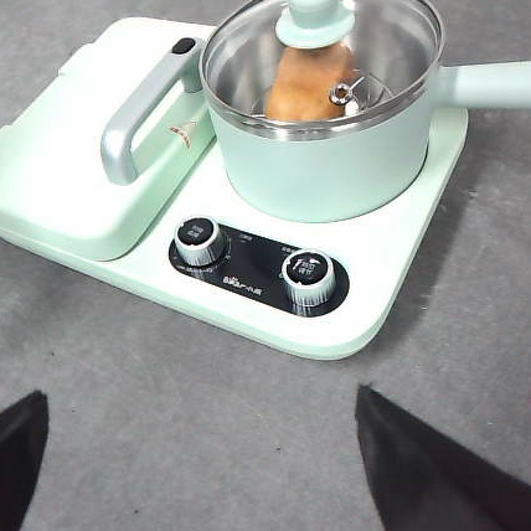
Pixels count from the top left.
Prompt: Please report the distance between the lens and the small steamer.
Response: Around 355 millimeters.

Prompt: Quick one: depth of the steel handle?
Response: Around 410 millimeters.

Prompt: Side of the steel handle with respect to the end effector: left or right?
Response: Left.

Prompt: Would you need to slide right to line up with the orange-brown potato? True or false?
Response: True.

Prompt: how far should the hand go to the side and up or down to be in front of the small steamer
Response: Right by 81 millimeters, up by 8 millimeters.

